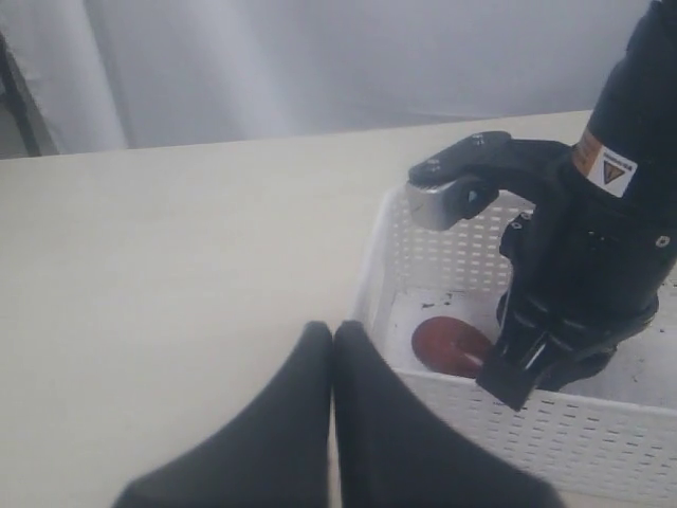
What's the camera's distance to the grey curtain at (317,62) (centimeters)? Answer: 86.4 centimetres
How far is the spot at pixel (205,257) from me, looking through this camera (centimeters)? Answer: 46.6 centimetres
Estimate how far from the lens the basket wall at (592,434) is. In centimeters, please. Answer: 24.1 centimetres
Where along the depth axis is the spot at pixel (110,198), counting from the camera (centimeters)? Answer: 56.2 centimetres
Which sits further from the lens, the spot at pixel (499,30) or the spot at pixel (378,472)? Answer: the spot at pixel (499,30)
